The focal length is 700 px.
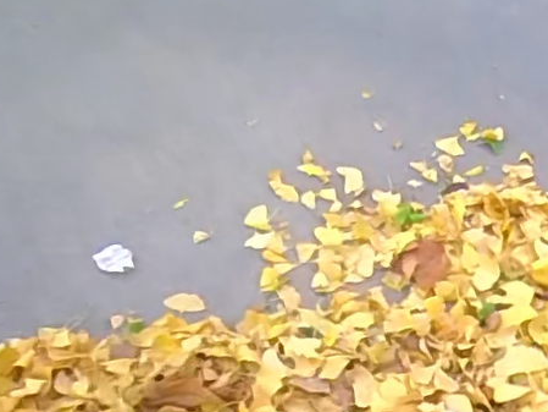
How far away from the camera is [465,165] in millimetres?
1476

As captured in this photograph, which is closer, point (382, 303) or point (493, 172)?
point (382, 303)

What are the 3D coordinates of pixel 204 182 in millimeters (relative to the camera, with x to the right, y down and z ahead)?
(-140, -48, 1455)

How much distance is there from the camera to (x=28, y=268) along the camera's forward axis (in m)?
1.358

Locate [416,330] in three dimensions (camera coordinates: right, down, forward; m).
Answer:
(0.233, 0.203, 1.140)

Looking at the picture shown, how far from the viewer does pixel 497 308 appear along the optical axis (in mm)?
1180

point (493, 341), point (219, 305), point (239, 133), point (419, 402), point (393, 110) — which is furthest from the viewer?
point (393, 110)

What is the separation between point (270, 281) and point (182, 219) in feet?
0.826

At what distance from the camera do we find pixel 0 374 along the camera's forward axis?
113.2 cm

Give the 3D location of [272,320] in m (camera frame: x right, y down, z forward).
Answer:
(-0.001, 0.194, 1.209)

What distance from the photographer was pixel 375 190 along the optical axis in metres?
1.436

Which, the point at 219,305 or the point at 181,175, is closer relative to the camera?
the point at 219,305

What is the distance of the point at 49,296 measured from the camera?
4.338 feet

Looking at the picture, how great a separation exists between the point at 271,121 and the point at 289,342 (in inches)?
26.40

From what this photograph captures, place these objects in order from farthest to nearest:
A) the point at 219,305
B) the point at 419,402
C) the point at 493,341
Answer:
the point at 219,305 → the point at 493,341 → the point at 419,402

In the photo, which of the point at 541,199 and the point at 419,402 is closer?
the point at 419,402

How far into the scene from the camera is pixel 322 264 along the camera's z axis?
4.270ft

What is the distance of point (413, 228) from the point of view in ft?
4.378

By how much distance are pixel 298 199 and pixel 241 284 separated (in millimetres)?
224

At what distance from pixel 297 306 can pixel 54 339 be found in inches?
15.81

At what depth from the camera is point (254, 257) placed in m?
1.329

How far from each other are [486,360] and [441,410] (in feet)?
0.432

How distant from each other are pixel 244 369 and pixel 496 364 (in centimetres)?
38.9
